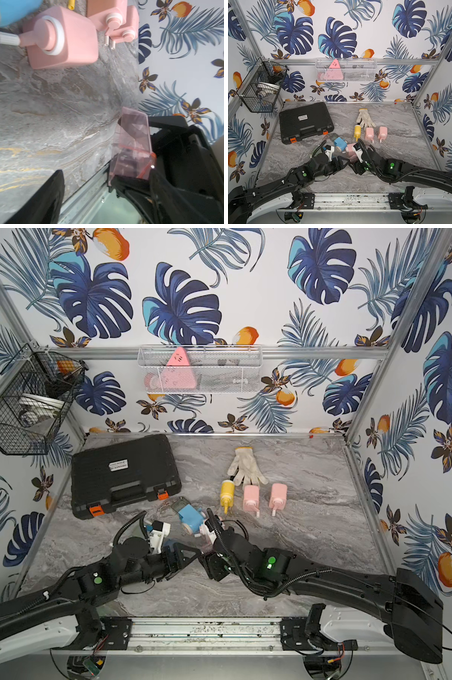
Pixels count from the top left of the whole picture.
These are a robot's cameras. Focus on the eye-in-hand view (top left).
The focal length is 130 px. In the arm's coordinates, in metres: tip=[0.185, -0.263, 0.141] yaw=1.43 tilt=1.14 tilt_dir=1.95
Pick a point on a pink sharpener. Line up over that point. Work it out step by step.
Pink sharpener: pixel (62, 36)
Where the gripper would land: (14, 149)
Error right in the picture ≈ 0.008 m
Error up in the picture ≈ 0.116 m
Picture right, in the arm's axes = (cos(yaw), sin(yaw)) = (cos(1.43), sin(1.43)) = (0.140, 0.990)
Picture up, in the arm's axes = (-sin(yaw), cos(yaw)) = (-0.990, 0.140)
Move = error right × picture right + error up × picture up = 0.008 × (0.140, 0.990) + 0.116 × (-0.990, 0.140) = (-0.114, 0.024) m
Target = tip + move = (0.185, -0.263) + (-0.114, 0.024) = (0.071, -0.239) m
Length of the move = √((-0.114)² + 0.024²) = 0.116 m
Lined up before the move (within 0.02 m)? 0.116 ≥ 0.02, so no
